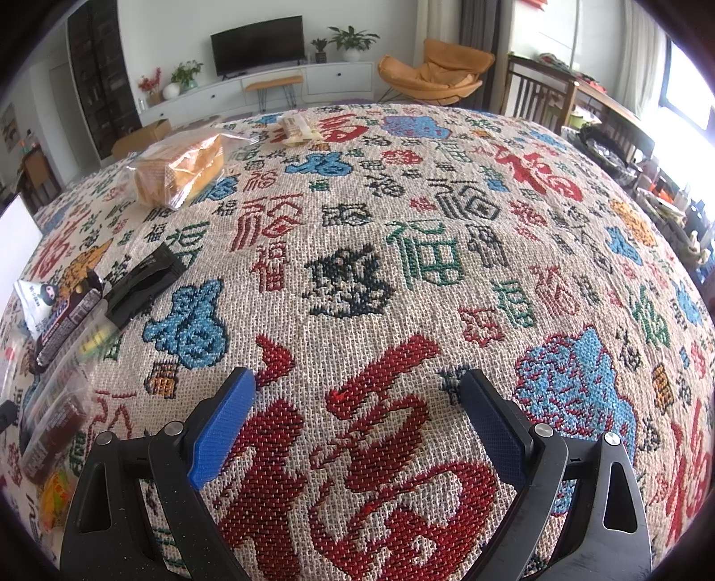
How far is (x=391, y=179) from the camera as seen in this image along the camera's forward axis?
209mm

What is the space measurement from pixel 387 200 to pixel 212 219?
133 millimetres

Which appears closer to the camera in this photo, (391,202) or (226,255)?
(226,255)

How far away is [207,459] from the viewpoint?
0.203 ft

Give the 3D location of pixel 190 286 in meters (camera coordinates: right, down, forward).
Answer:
(-0.099, -0.006, 0.147)

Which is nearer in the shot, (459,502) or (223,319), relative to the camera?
(459,502)

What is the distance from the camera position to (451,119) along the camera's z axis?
13.09 inches

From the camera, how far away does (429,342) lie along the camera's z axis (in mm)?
124

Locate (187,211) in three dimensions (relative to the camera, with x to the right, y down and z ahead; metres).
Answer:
(-0.142, -0.072, 0.197)

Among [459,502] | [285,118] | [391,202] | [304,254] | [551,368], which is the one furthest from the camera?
[285,118]

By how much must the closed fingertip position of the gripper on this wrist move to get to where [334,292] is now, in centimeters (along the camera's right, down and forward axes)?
(-1.1, -3.8, 1.4)

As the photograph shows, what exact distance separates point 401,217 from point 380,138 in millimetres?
151

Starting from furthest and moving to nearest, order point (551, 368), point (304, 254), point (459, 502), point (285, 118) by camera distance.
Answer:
point (285, 118) → point (304, 254) → point (551, 368) → point (459, 502)

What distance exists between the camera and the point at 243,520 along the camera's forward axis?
0.076m

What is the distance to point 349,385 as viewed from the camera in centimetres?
11.3

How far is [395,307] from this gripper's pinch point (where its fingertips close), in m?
0.037

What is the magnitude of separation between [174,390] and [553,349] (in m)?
0.195

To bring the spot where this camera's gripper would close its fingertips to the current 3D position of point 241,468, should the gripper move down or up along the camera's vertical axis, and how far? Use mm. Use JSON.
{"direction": "down", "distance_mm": 34}

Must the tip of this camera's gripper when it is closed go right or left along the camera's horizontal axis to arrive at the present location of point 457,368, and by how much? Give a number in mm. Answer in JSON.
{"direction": "right", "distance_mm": 45}

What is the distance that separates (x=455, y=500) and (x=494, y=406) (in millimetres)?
44

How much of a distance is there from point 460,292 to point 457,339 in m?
0.030

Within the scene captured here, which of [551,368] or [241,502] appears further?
[551,368]

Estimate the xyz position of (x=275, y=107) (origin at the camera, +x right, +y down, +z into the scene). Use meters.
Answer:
(-0.713, -1.706, 2.004)

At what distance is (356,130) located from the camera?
28.7cm

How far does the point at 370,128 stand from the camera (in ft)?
0.958

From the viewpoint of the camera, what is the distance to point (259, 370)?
11.6 centimetres

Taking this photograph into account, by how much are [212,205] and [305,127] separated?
0.475 ft
